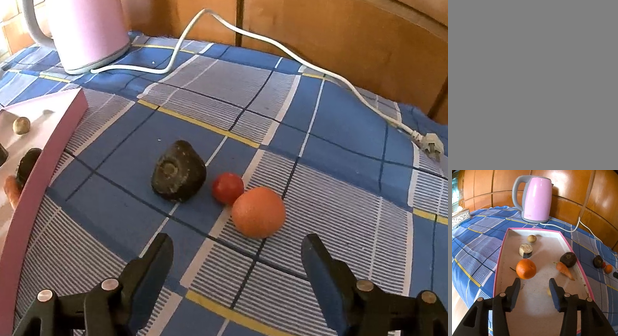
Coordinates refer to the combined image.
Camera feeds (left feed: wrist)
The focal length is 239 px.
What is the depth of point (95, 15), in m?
0.279
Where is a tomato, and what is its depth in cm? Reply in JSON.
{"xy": [228, 187], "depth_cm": 18.6}
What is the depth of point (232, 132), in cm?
25.0
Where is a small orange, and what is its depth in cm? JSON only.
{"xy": [258, 212], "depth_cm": 15.7}
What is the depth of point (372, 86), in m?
0.344
